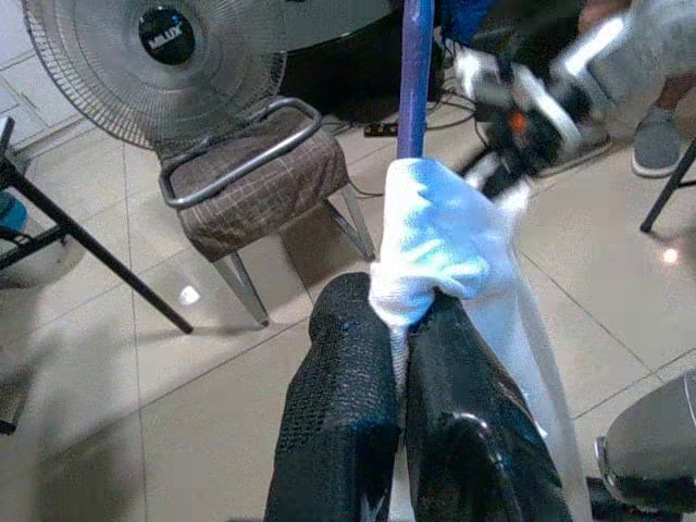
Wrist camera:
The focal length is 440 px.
the spot at (232, 137) camera distance: 114 centimeters
the spot at (232, 137) ↔ the spot at (425, 486) distance: 118 centimeters
depth reading for the spot at (417, 475): 6 centimeters
depth of the spot at (544, 147): 31 centimeters
the spot at (116, 505)–the spot at (268, 163) distance: 85 centimeters
